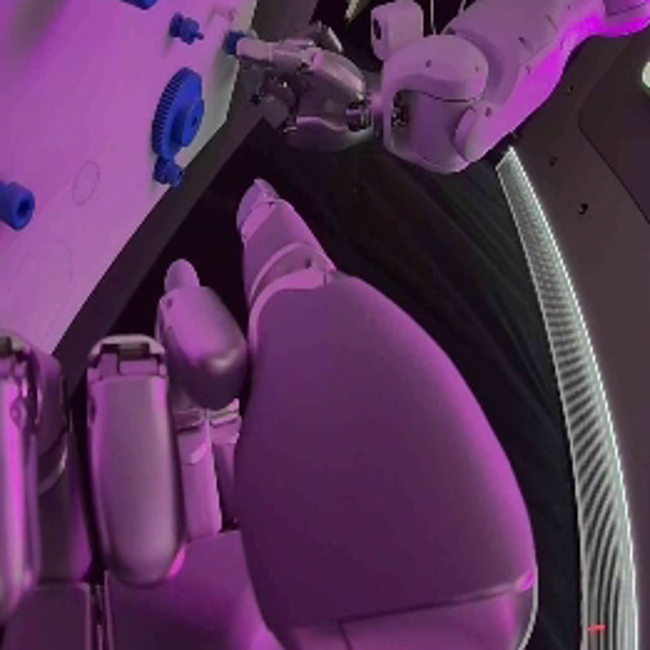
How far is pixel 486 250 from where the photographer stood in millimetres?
1718

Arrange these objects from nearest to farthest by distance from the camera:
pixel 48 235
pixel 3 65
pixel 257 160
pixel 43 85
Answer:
pixel 3 65
pixel 43 85
pixel 48 235
pixel 257 160

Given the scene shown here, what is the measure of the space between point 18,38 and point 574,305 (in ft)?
7.294

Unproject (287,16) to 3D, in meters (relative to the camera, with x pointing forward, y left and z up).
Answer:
(0.433, 0.044, 0.379)

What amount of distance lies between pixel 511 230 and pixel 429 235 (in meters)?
1.227

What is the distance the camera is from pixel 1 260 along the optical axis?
0.106 metres

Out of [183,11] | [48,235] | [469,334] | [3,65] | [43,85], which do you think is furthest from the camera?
[469,334]

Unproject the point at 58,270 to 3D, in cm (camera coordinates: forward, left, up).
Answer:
(16.2, 16.1, 2.8)

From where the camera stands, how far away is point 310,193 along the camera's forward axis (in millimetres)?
1047

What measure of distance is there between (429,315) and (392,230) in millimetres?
289

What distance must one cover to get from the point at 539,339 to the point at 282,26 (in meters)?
1.804

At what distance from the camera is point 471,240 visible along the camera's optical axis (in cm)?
165.5

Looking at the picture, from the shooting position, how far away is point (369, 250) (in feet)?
3.592

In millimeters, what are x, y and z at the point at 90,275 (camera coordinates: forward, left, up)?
(210, 172, 31)

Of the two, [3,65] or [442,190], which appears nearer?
[3,65]

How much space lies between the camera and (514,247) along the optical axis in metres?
2.058

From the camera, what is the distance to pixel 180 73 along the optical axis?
20.9 centimetres

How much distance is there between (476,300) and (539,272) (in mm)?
944

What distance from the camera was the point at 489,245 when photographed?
178.1 cm

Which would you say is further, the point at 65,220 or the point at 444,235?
the point at 444,235

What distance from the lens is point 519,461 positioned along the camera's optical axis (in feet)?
3.700

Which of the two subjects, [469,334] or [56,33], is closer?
[56,33]

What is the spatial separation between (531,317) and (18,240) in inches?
82.10
